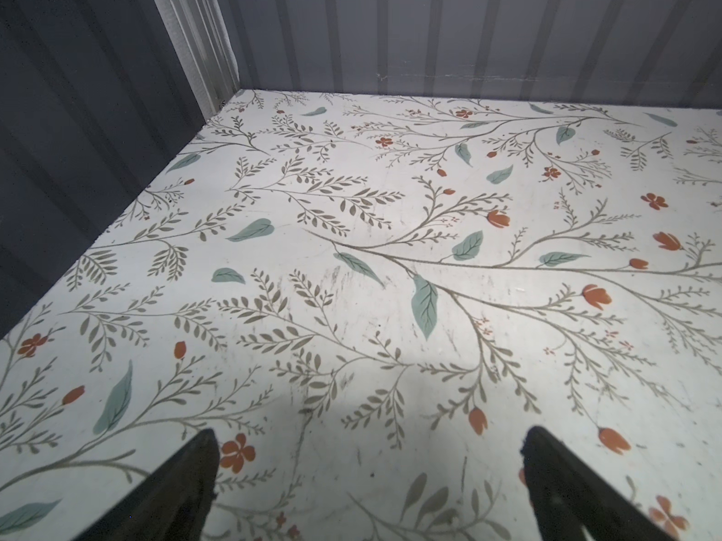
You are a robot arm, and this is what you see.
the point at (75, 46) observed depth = 25.7 cm.
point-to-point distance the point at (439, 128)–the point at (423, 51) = 11.9 cm.
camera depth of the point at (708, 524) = 11.1 cm.
